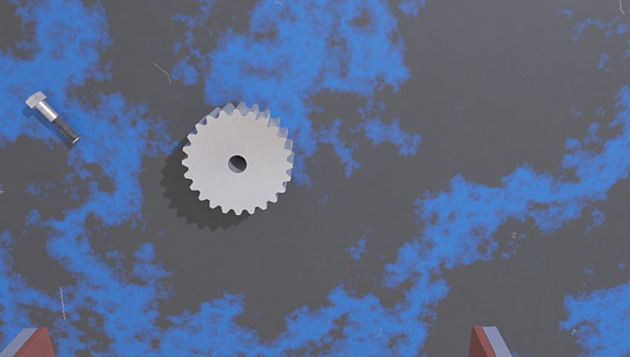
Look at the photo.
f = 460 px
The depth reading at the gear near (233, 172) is 20.5 cm.
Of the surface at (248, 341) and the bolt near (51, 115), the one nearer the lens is the bolt near (51, 115).
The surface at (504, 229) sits 23.8 cm from the camera.
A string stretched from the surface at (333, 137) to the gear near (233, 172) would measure 5.1 cm.
